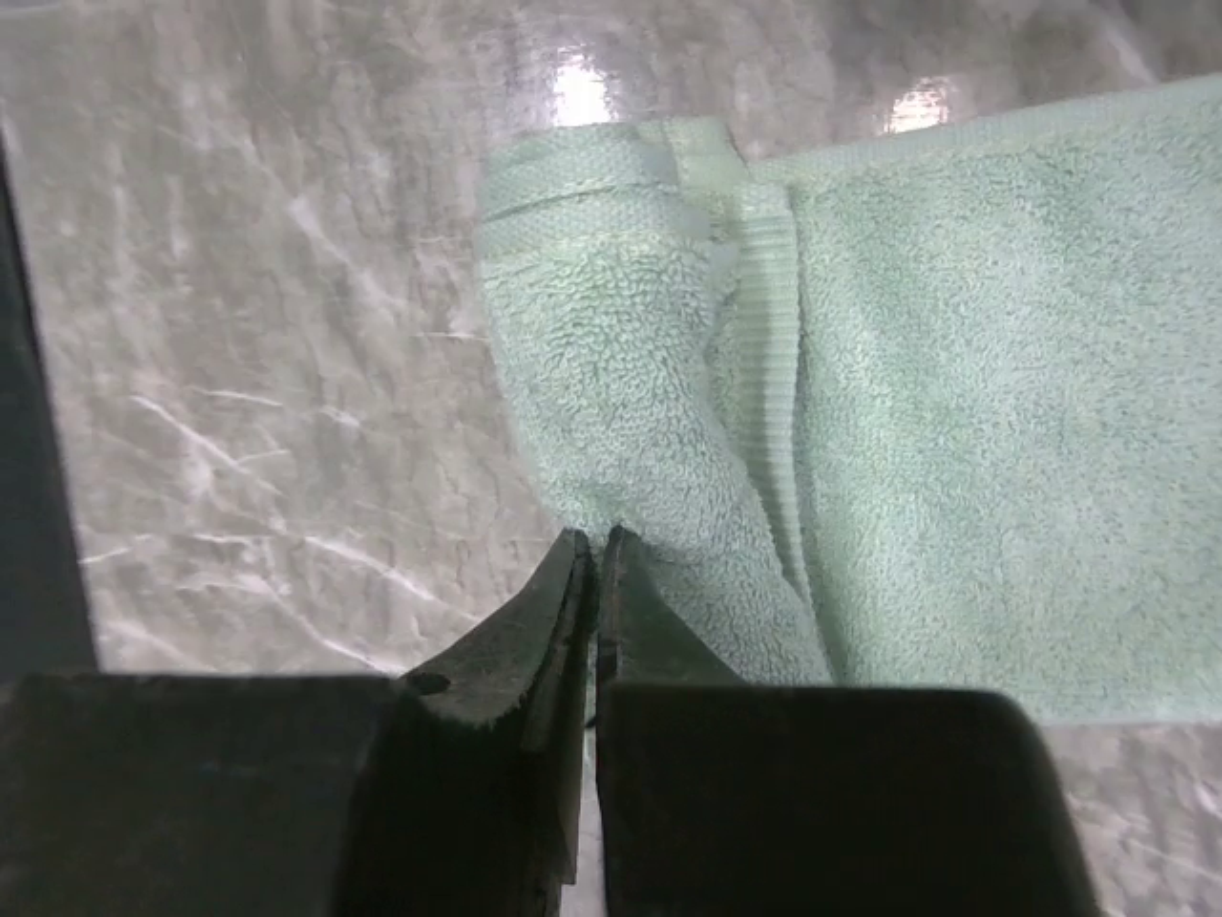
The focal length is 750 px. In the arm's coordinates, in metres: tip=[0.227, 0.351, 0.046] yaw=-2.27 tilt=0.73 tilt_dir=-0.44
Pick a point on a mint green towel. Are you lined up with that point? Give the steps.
Mint green towel: at (888, 390)
Spot straight below the gripper: (637, 506)
Offset right in the picture ~ 0.056 m
Offset up in the picture ~ 0.030 m
Picture right, in the arm's axes = (cos(yaw), sin(yaw)) = (cos(-2.27), sin(-2.27)) = (-0.644, -0.765)
Picture up, in the arm's axes = (-sin(yaw), cos(yaw)) = (0.765, -0.644)
Move = offset right * picture right + offset up * picture up = 0.056 * (-0.644, -0.765) + 0.030 * (0.765, -0.644) = (-0.013, -0.062) m
New position = tip + move = (0.227, 0.351) + (-0.013, -0.062) = (0.214, 0.289) m
Length of the move = sqrt((-0.013)**2 + (-0.062)**2) = 0.063 m
Lined up (within 0.02 m)? 0.063 >= 0.02, so no
